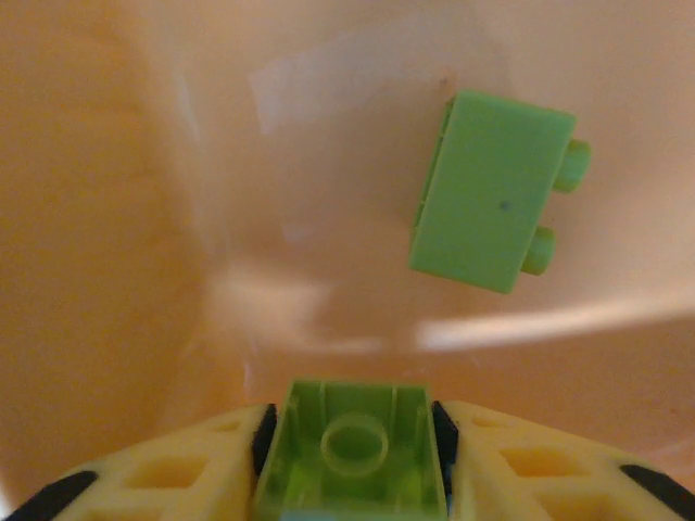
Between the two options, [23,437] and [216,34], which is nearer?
[23,437]

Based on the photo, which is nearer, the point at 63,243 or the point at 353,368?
the point at 63,243

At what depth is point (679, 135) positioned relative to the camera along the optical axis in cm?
9.1

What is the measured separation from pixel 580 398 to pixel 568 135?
0.077m

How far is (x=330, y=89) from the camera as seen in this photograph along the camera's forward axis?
99 mm

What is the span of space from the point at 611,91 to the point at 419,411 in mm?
80

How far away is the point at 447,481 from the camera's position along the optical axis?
3.18 inches

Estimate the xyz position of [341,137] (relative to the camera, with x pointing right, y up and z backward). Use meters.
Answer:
(-0.002, 0.029, -0.101)

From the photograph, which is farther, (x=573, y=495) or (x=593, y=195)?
(x=593, y=195)

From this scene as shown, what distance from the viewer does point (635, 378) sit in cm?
10.8

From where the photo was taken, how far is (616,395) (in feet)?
0.361

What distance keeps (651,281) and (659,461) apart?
0.159 feet

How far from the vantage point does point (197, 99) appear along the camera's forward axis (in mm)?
102

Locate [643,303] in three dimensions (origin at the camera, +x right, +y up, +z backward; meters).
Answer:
(0.071, -0.010, -0.102)

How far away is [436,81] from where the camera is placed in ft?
0.312

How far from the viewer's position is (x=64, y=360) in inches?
2.95

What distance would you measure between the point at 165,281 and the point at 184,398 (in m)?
0.029

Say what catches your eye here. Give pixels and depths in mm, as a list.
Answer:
- green brick (355,457): 85 mm
- orange tray (110,217): 87 mm
